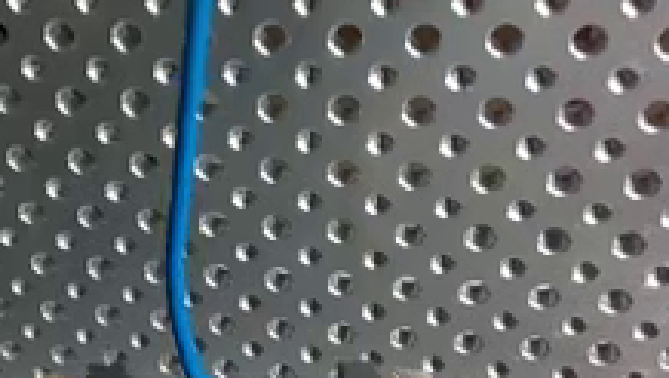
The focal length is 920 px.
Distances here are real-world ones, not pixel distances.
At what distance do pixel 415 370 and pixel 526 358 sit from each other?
0.04 meters

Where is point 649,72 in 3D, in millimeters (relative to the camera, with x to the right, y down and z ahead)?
(78, -28, 247)

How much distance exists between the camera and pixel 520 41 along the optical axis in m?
0.25

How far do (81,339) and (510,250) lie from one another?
14.8cm

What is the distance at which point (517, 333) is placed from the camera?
0.29 meters

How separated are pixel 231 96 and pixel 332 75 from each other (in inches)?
1.15

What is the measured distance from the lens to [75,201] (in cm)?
28.3

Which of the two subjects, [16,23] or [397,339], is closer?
[16,23]

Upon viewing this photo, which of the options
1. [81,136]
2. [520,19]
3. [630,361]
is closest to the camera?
[520,19]

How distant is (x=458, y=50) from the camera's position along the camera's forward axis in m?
0.25

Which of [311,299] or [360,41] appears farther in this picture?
[311,299]

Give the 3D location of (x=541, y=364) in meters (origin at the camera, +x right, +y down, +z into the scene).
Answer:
(0.065, 0.055, 0.296)

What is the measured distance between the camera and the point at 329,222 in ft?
0.91

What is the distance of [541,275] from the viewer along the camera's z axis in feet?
0.92

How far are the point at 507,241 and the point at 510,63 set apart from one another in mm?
54

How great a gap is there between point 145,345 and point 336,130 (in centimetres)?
10.8

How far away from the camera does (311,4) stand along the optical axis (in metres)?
0.25

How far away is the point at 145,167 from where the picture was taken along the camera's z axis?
0.28m

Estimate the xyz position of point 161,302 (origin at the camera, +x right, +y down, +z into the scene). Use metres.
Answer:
(-0.057, 0.037, 0.300)

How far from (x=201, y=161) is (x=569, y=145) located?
0.10 meters

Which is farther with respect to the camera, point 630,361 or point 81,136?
point 630,361

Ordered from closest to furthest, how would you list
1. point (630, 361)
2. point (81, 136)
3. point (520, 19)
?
point (520, 19), point (81, 136), point (630, 361)

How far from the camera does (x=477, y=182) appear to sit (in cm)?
26.9
